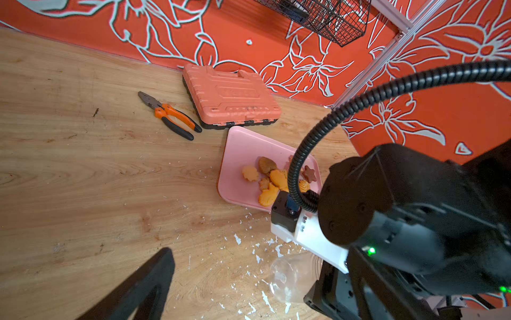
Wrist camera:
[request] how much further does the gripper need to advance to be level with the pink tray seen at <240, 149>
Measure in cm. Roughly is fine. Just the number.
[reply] 38
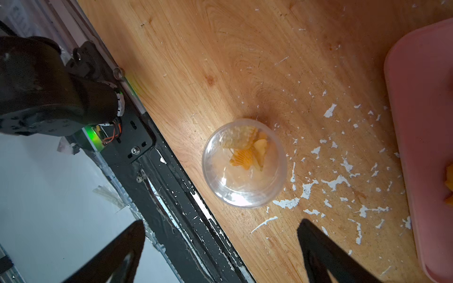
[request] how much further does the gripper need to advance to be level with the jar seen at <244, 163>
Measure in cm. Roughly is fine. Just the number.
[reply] 4
